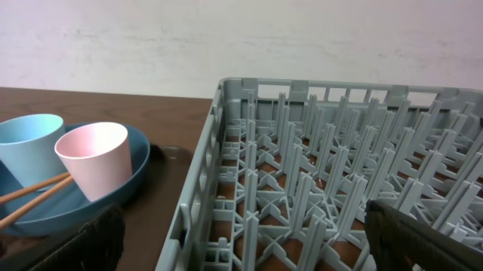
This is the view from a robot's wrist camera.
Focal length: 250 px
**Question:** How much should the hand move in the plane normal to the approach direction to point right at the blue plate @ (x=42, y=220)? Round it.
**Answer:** 19 centimeters to the left, 10 centimeters down.

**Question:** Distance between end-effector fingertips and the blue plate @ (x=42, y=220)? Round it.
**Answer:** About 24 centimeters.

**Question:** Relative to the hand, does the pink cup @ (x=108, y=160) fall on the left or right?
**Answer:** Left.

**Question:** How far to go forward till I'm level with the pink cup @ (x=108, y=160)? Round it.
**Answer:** About 16 centimeters.

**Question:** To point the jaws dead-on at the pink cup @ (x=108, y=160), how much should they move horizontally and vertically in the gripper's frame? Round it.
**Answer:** 14 centimeters to the left, 7 centimeters down.

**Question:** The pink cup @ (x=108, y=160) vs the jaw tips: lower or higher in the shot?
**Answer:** Higher.

